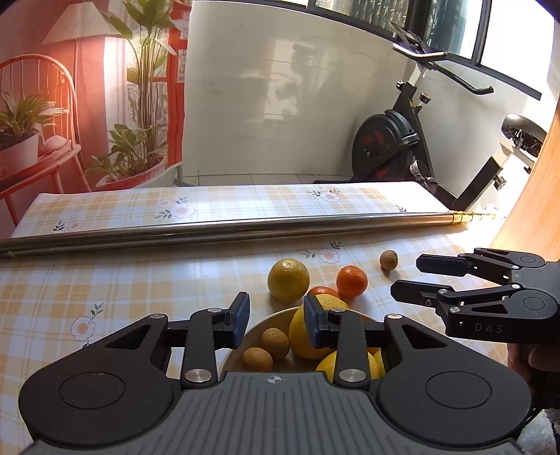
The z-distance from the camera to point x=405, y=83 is 99.2 cm.
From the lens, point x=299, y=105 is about 132.3 cm away.
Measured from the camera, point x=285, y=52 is 109.7 cm away.
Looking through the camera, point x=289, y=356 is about 23.1 cm away.
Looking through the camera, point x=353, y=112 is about 141.8 cm away.
